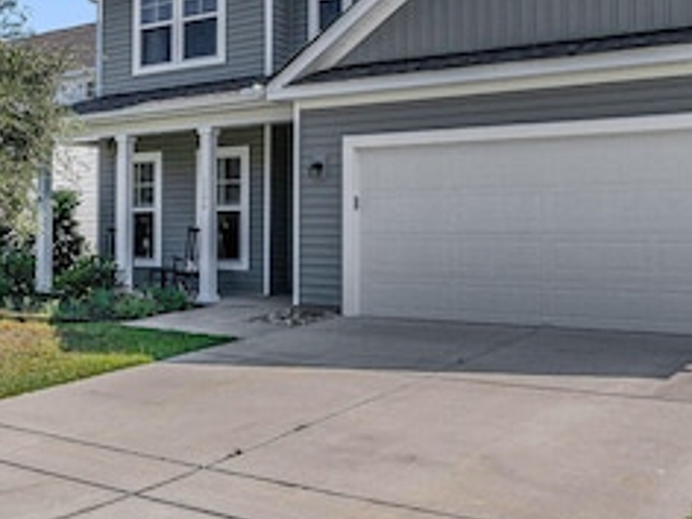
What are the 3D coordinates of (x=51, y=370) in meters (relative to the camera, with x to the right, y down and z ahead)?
(-2.90, 1.09, 8.66)

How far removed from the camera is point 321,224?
1269 centimetres

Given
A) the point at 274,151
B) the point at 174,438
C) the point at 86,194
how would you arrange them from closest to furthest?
the point at 174,438 < the point at 274,151 < the point at 86,194

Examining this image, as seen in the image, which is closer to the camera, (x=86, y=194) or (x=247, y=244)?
(x=247, y=244)

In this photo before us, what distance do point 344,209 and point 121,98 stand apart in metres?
6.00

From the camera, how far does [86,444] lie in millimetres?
6177

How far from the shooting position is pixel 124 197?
15093 mm

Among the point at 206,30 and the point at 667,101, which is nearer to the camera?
the point at 667,101

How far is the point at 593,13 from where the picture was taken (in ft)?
36.5

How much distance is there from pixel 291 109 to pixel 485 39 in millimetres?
3103

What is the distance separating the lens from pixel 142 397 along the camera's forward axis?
763 cm

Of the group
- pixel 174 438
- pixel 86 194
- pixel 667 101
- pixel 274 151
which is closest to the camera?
pixel 174 438

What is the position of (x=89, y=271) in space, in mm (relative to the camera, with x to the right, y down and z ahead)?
(-4350, 192, 14901)

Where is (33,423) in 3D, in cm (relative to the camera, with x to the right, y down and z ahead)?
(-240, 125, 674)

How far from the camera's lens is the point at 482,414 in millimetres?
6915

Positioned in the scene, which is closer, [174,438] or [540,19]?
[174,438]

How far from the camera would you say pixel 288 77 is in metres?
12.6

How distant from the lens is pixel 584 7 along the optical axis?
11.2 metres

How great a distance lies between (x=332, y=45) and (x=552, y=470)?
8231mm

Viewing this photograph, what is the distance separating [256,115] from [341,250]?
2780mm

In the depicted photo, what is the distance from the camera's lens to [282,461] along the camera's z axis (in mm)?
5774

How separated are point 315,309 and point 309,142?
2.34 m

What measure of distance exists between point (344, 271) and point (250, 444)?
6186mm
